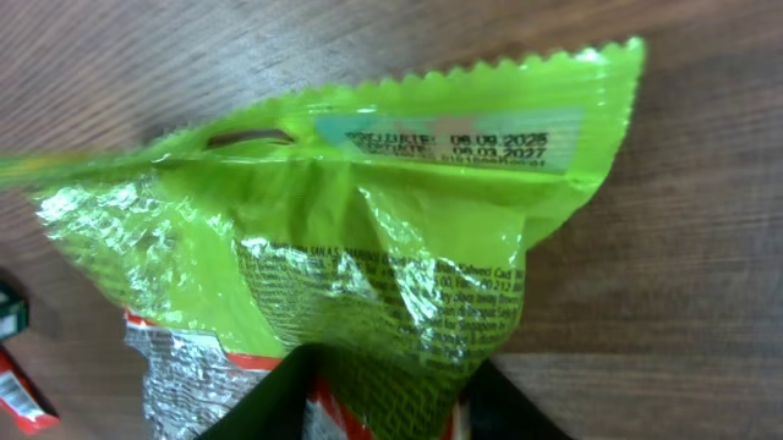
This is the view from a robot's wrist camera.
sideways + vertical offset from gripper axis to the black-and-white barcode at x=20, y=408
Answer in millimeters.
221 left / 131 down
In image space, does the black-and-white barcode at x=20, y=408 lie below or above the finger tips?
below
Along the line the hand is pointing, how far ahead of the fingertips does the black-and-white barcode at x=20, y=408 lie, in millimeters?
95
